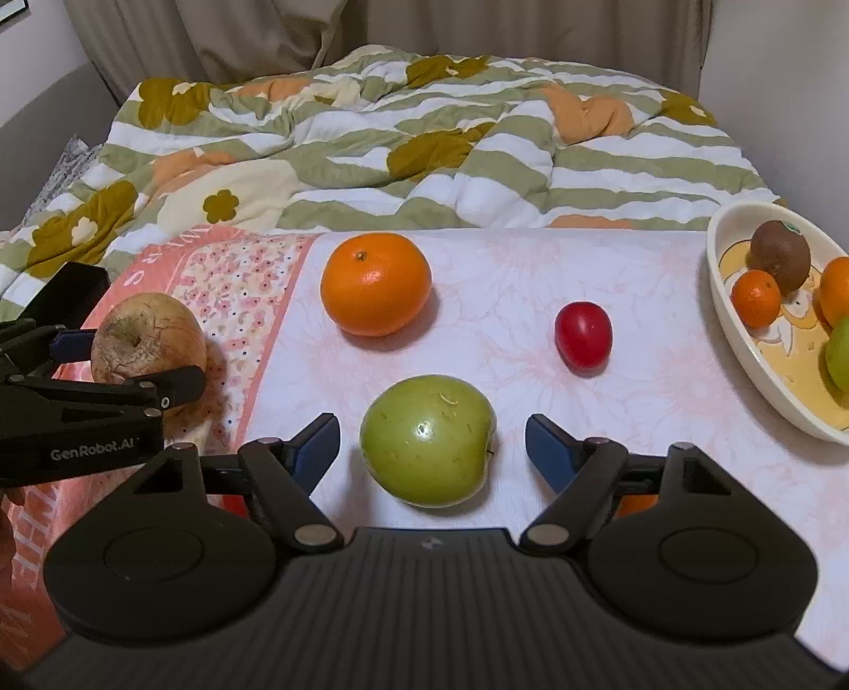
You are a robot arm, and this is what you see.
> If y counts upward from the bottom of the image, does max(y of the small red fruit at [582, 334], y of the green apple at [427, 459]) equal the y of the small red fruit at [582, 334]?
yes
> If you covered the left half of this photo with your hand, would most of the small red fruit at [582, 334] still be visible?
yes
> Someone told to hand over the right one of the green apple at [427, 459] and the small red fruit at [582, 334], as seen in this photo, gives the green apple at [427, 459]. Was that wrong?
yes
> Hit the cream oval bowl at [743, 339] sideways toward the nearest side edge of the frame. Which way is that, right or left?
right
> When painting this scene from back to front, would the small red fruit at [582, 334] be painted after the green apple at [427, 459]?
no
